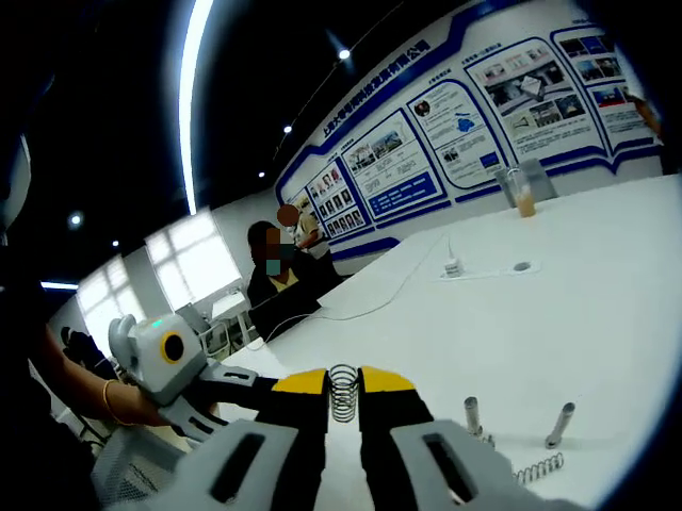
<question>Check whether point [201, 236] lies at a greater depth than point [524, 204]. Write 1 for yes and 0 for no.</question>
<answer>1</answer>
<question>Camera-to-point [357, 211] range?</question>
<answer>The depth is 3.23m.</answer>
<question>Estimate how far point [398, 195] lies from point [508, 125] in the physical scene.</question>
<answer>About 1.57m.</answer>
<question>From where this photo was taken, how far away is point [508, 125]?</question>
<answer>1.25m from the camera.</answer>
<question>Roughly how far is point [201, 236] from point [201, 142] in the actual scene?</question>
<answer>I get 2.21m.</answer>
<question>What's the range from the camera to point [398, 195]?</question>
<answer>About 2.58m.</answer>
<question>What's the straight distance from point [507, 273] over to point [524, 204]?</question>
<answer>They're about 0.40m apart.</answer>
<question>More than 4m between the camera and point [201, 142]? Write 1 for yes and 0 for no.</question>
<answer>0</answer>
